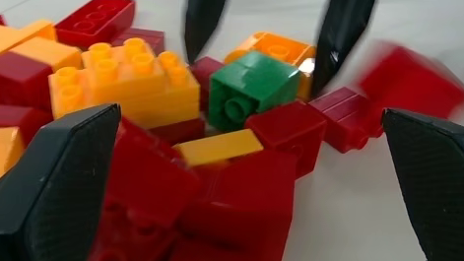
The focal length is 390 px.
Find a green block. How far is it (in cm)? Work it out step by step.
Position in the image: (258, 83)
Endpoints: (209, 109), (289, 66)
Size in the image = sqrt((289 - 209)**2 + (109 - 66)**2) = 91 px
Actual size ~ 4.2 cm
Depth = focal length * actual size / size in the image = 390 * 4.2 / 91 = 18.0 cm
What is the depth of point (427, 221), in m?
0.083
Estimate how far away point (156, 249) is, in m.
0.105
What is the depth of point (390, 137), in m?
0.098
